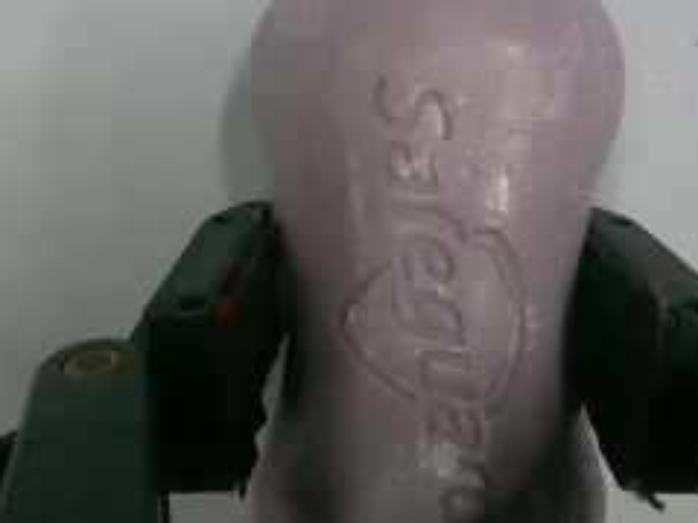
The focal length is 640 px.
measured depth of the point at column 681, row 83: 10.5 centimeters
more distant of the point at column 194, row 501 / the point at column 527, row 68: the point at column 194, row 501
distance the point at column 527, row 68 to the point at column 681, row 83: 5.1 centimeters
